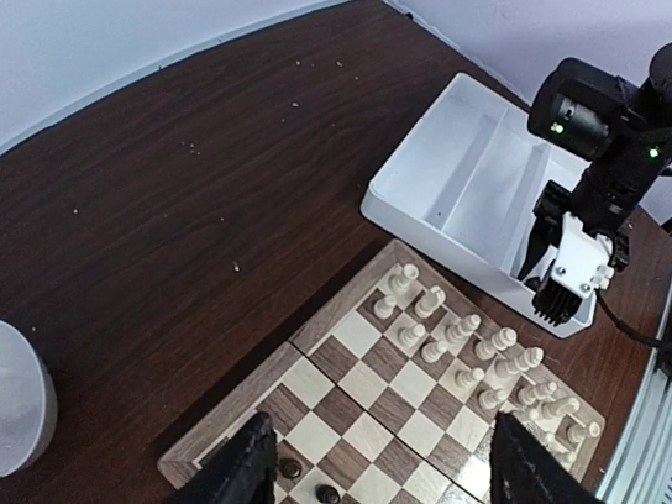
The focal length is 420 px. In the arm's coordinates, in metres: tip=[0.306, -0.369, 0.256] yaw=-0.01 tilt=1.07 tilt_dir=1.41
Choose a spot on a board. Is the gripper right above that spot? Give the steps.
Board: pixel (353, 399)
Where the gripper would land: (305, 463)
Error right in the image ~ 0.034 m
Error up in the image ~ 0.052 m
Image right, in the arm's axes = (cos(yaw), sin(yaw)) = (cos(-0.01), sin(-0.01)) = (1.000, -0.010)
Image up, in the arm's axes = (-sin(yaw), cos(yaw)) = (0.010, 1.000)
Move = error right * image right + error up * image up = 0.034 * (1.000, -0.010) + 0.052 * (0.010, 1.000) = (0.035, 0.052) m
New position = tip + move = (0.306, -0.369) + (0.035, 0.052) = (0.341, -0.317) m
Distance to move = sqrt(0.035**2 + 0.052**2) = 0.063 m
Lined up (within 0.02 m)? 0.063 >= 0.02, so no
